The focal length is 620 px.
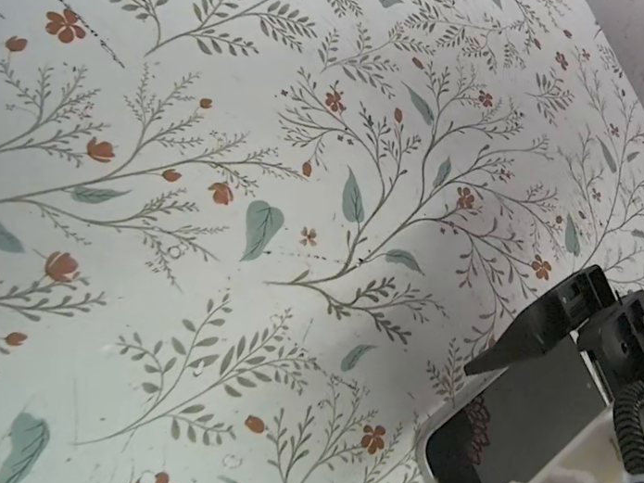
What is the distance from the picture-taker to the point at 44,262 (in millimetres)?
274

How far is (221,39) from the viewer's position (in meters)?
0.344

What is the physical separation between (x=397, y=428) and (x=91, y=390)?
0.137m

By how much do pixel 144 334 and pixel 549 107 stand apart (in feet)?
1.111

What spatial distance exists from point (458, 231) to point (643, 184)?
9.11 inches

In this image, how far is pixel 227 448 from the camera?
0.922 ft

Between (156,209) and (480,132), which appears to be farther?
(480,132)

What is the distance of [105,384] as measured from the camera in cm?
26.9

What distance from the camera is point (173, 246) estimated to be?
0.298 m

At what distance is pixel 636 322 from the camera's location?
0.789 ft

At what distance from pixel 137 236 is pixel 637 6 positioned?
1.871 ft

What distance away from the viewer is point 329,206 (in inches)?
13.44

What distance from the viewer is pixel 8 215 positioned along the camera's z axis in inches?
10.80

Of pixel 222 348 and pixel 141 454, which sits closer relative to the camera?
pixel 141 454

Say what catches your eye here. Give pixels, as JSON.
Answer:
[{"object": "phone", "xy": [514, 431]}]

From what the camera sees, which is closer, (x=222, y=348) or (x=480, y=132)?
(x=222, y=348)

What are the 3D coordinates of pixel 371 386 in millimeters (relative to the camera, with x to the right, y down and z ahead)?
(27, 67, 318)

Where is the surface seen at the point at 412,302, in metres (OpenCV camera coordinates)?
(0.052, 0.031, 0.345)
